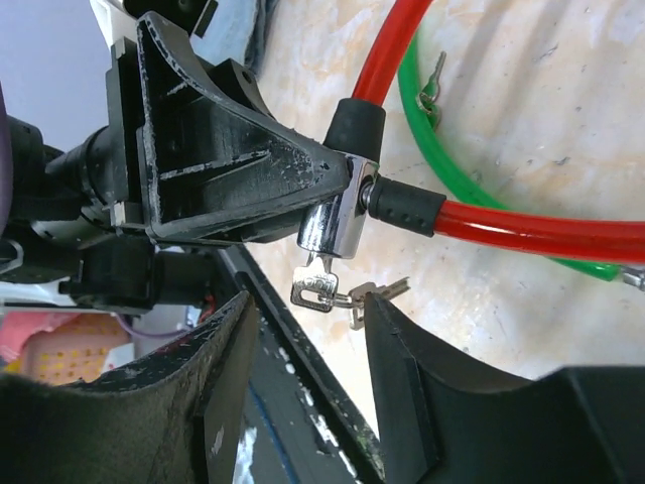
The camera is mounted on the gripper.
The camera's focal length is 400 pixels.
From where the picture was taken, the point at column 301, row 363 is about 32.2 cm away.
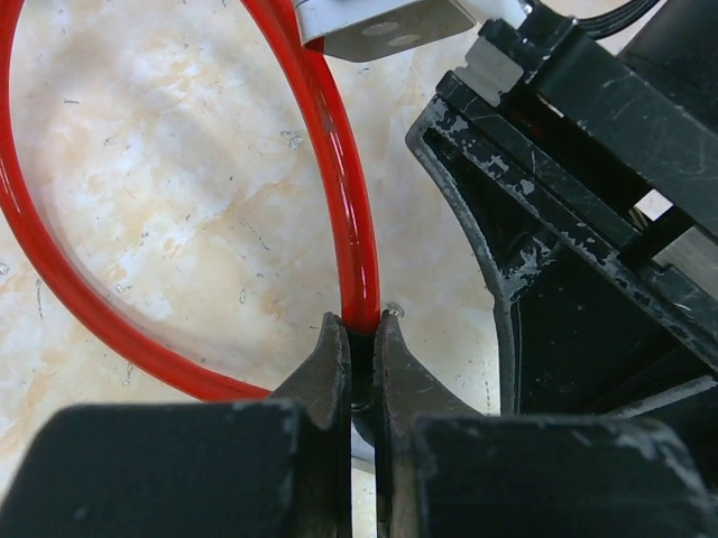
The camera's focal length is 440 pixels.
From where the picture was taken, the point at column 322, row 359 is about 10.5 cm away.
